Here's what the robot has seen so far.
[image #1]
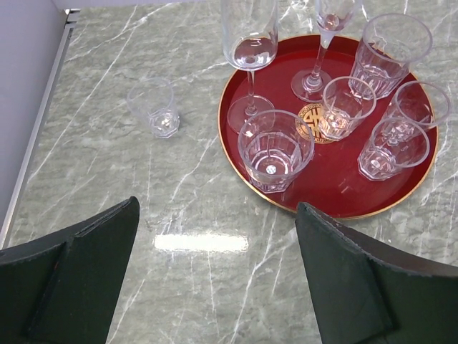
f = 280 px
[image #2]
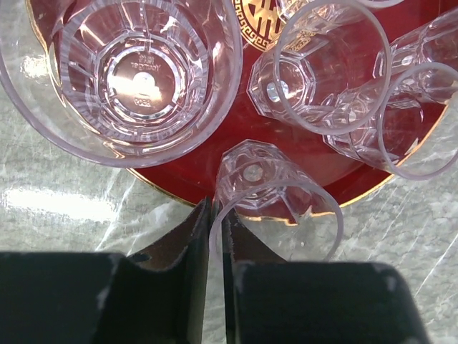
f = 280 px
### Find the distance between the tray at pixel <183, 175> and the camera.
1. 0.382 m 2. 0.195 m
2

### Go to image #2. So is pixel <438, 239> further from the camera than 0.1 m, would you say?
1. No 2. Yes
2

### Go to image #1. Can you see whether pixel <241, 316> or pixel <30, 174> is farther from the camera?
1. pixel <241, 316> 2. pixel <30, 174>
2

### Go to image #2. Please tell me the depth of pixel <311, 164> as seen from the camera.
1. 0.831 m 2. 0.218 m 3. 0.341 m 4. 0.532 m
2

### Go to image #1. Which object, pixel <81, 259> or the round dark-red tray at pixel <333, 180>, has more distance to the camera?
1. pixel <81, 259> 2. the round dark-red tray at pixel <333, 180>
2

